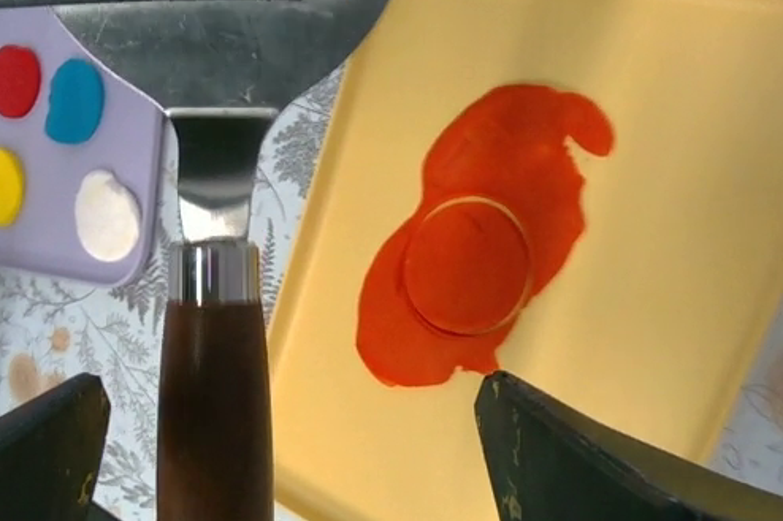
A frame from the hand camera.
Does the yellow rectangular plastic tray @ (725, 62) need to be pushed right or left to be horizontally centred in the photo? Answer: left
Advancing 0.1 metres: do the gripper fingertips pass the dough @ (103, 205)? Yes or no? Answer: no
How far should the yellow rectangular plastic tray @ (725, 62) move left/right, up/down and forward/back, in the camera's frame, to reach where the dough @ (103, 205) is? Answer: 0.310 metres left, then 0.032 metres down, then 0.195 metres forward
